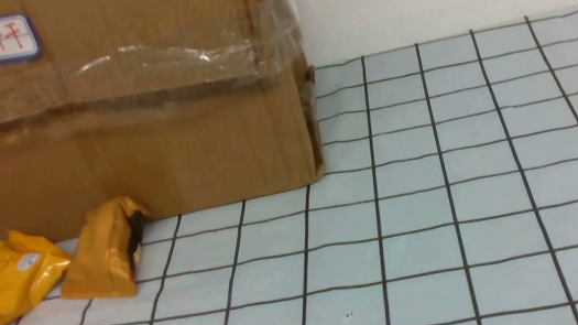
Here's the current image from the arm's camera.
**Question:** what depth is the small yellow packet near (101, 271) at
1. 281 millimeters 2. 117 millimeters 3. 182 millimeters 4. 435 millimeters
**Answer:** 4.

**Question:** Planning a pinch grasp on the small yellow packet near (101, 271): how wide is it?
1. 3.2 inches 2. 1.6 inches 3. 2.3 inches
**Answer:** 2.

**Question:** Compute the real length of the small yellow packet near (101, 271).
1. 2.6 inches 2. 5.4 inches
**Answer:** 1.

